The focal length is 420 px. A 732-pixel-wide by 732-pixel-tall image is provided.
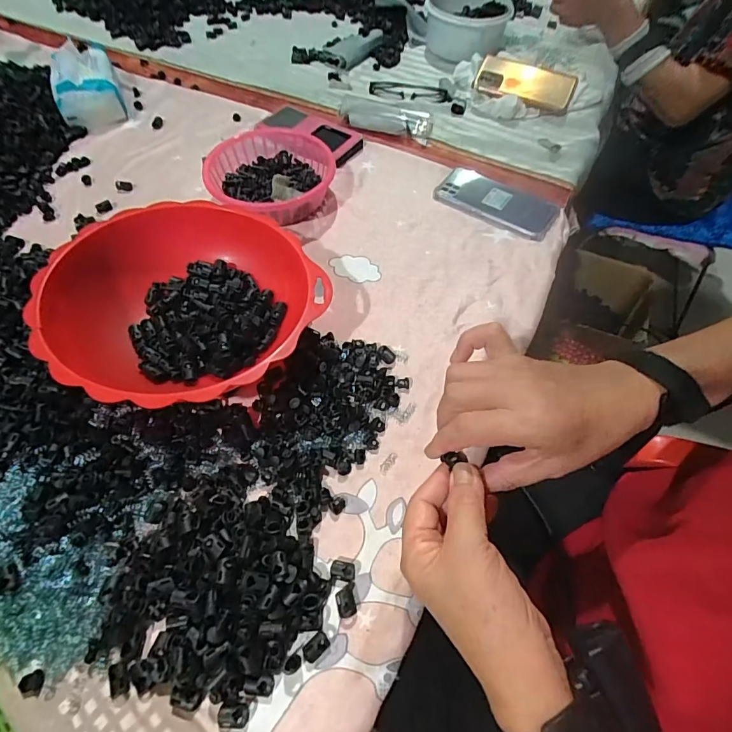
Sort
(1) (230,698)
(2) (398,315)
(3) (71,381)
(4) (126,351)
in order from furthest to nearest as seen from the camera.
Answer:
(2) (398,315) → (4) (126,351) → (3) (71,381) → (1) (230,698)

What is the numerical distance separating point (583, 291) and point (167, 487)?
1045 mm

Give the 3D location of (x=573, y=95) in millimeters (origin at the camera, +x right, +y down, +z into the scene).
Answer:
(349, -454, 713)

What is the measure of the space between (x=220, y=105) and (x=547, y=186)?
0.548m

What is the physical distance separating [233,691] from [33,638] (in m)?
0.153

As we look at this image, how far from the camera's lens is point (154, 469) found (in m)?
0.368

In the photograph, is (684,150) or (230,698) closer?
(230,698)

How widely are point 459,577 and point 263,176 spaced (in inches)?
21.77

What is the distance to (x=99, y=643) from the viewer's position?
1.015ft

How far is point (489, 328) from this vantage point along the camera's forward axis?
1.006 feet

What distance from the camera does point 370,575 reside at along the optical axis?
344 millimetres

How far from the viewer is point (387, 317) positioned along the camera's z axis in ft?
1.583

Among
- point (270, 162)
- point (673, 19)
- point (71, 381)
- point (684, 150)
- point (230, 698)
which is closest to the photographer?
point (230, 698)

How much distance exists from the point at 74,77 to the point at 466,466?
82.5 centimetres

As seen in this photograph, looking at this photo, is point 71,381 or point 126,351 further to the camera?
point 126,351

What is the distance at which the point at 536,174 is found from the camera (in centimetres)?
66.3

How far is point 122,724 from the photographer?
29.4cm

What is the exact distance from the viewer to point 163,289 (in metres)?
0.458

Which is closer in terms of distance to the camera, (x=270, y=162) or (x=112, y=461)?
(x=112, y=461)

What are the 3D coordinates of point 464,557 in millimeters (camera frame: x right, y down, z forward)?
(58, 112, 249)

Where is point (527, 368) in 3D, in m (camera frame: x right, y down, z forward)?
(0.111, 0.002, 0.292)

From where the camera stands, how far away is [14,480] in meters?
0.349

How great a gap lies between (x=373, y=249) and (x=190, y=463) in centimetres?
33.3
